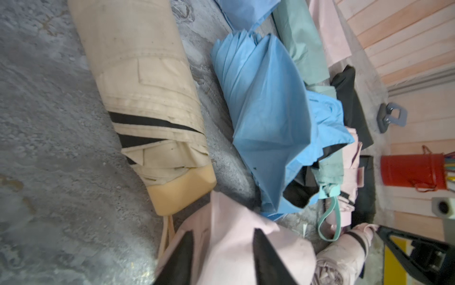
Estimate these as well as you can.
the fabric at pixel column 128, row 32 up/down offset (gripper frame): Up 10 centimetres
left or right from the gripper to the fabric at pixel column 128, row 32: Left
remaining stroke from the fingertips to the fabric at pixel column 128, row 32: 5 centimetres
